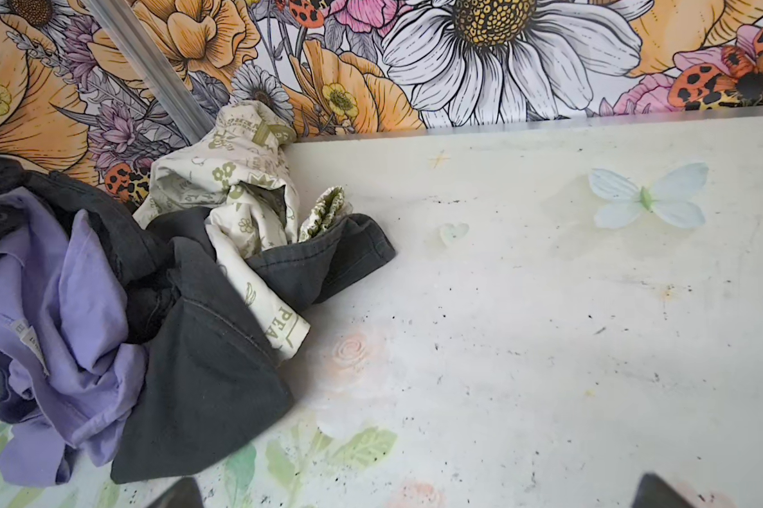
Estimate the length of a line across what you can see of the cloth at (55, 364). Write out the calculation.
True span ≈ 21.2 cm
Edges: (2, 239), (98, 464)
Span in the image = √((98 − 2)² + (464 − 239)²) = 245 px
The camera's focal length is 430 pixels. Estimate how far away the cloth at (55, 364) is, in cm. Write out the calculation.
Depth = focal length × true span / span in the image = 430 × 21.2 / 245 = 37.2 cm
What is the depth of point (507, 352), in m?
0.351
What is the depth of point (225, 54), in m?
0.720
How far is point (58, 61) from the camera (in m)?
0.677
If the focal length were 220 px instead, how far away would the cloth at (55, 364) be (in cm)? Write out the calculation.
Depth = focal length × true span / span in the image = 220 × 21.2 / 245 = 19.0 cm
